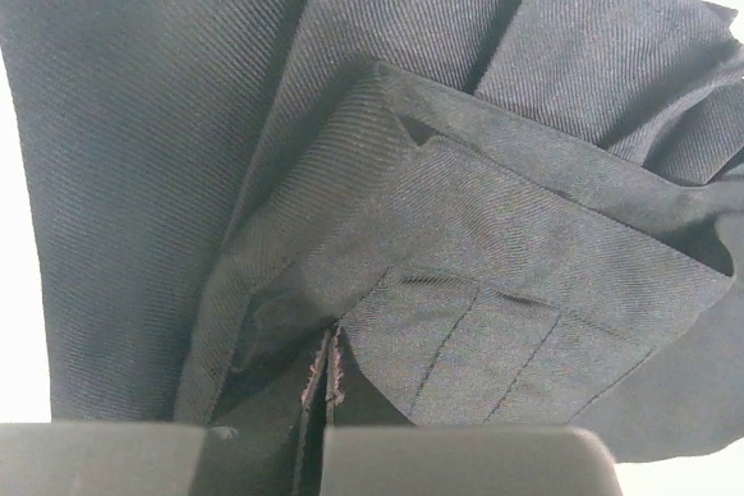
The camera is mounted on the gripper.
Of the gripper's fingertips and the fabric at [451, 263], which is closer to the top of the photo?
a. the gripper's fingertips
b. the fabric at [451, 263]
b
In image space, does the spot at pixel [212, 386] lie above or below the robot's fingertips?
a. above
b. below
b
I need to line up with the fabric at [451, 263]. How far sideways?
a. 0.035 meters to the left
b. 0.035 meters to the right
b
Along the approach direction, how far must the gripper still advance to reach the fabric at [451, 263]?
0.012 meters.
